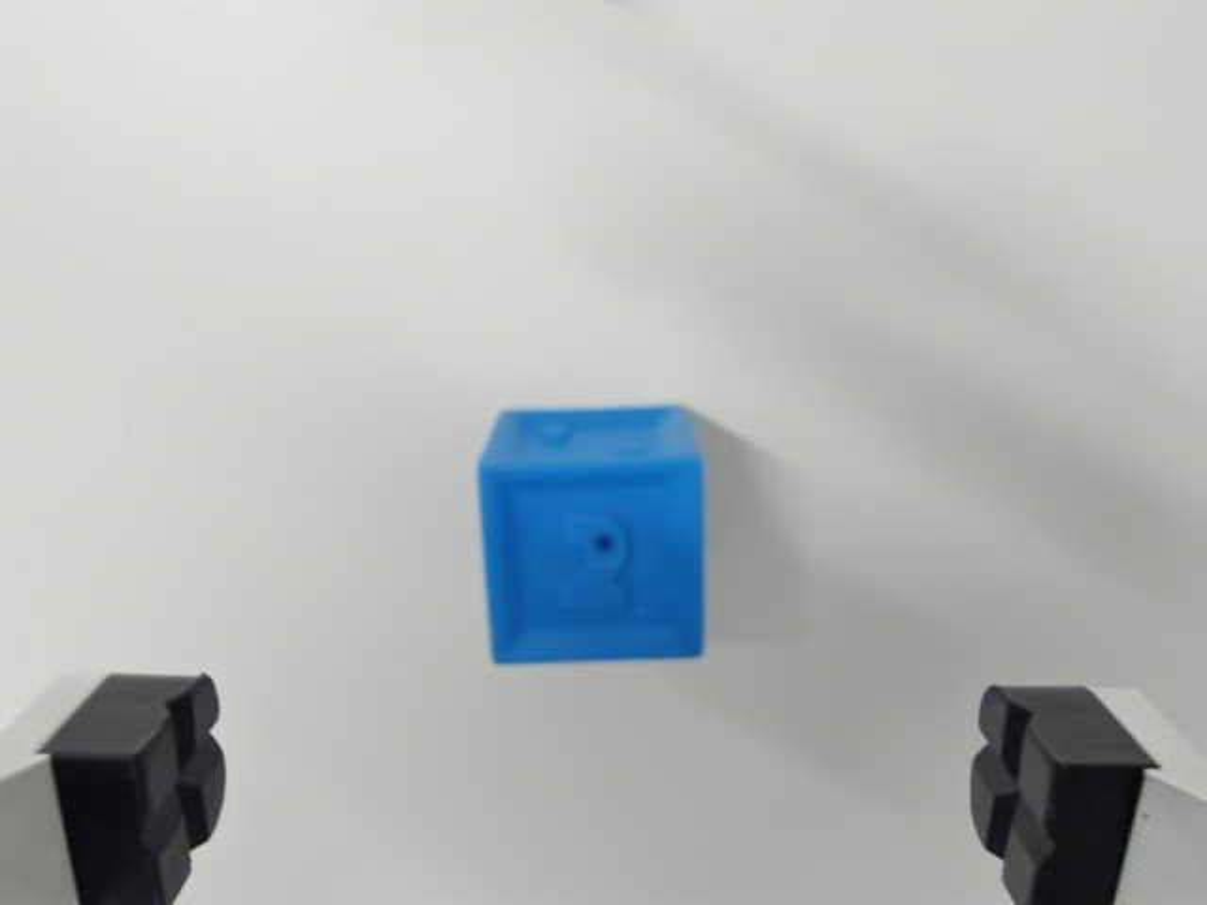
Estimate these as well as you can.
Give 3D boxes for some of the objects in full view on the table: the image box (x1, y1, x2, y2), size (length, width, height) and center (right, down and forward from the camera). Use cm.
blue cube: [479, 407, 703, 662], [5.2, 5.1, 5.5], [-0.2, 1.8, 25.3] cm

